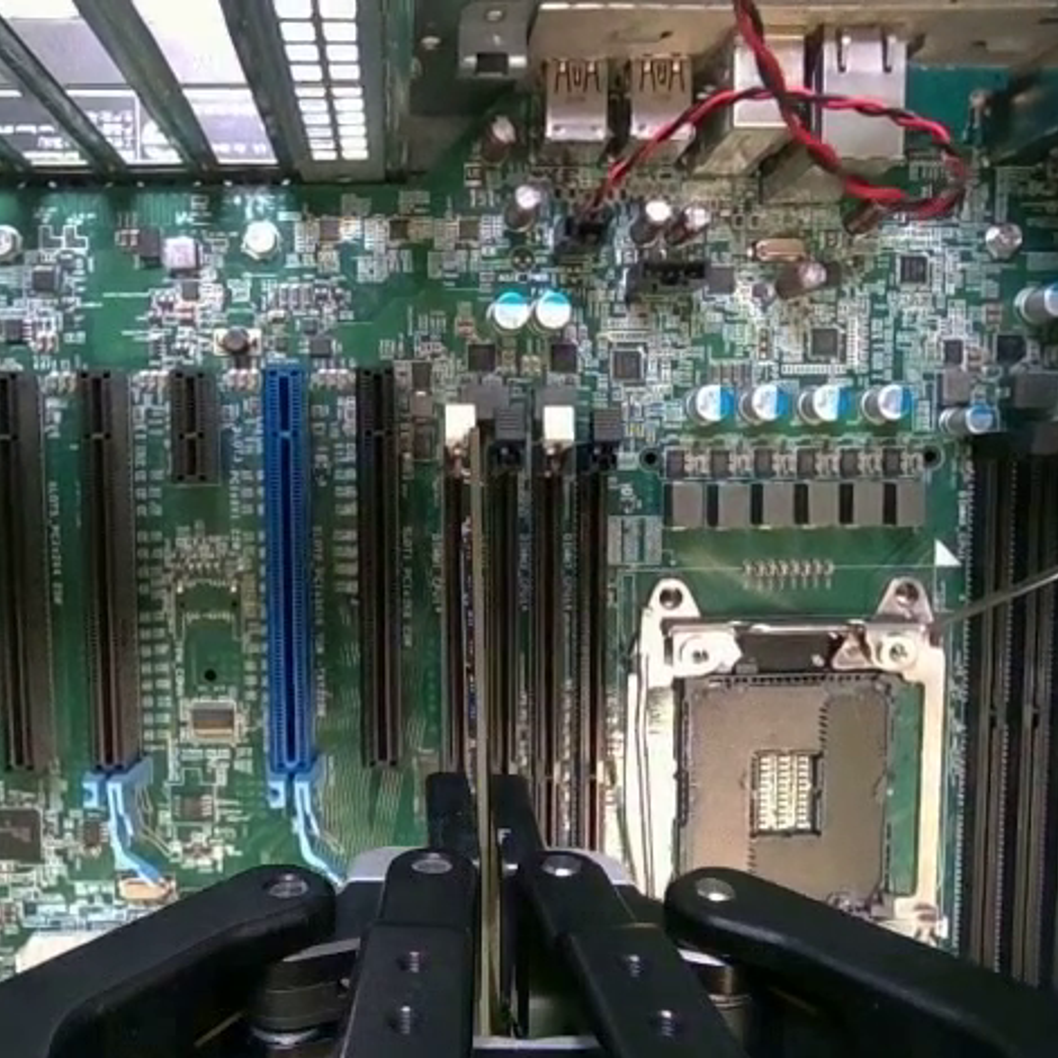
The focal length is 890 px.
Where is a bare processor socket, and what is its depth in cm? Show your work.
Location: (786, 768)
Endpoints: (626, 758), (944, 758)
Apparent span = 944 - 626 = 318 px
Physical span: about 7.7 cm
Depth = focal length * physical span / apparent span = 890 * 7.7 / 318 = 21.6 cm
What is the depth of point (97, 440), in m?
0.193
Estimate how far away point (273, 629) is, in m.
0.199
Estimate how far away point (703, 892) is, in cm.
10.4
